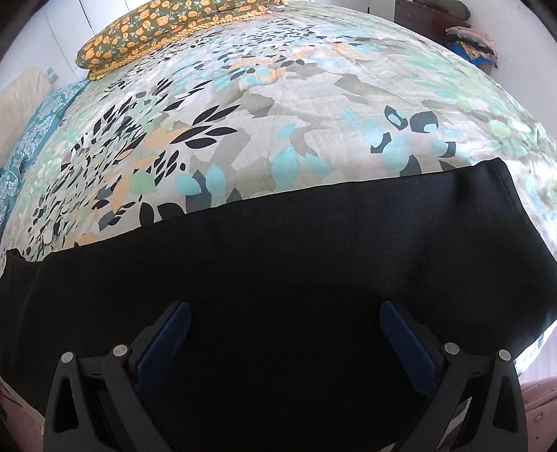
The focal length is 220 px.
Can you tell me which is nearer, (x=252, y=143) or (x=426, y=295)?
(x=426, y=295)

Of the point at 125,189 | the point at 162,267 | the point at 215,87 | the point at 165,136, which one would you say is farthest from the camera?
the point at 215,87

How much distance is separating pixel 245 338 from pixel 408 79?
1.127ft

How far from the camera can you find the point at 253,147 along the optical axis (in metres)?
0.174

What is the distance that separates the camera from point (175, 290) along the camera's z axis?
11.8 cm

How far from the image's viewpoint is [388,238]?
11.2cm

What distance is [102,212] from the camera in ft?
0.577

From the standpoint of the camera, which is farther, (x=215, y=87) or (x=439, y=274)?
(x=215, y=87)

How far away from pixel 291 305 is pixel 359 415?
0.070 metres

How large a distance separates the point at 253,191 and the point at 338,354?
4.44 inches

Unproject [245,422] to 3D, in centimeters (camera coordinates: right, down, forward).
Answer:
(-1.8, 10.0, 8.0)

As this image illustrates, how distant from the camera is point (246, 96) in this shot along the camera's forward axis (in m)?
0.230

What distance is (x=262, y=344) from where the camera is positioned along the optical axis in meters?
0.099

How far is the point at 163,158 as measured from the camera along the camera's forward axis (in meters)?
0.196

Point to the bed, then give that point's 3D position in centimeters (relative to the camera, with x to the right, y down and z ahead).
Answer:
(280,126), at (0.1, -8.9, 18.5)

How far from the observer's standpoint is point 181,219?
136mm

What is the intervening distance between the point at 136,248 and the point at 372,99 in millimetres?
257

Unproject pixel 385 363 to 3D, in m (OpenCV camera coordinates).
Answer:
(0.053, 0.067, 0.086)
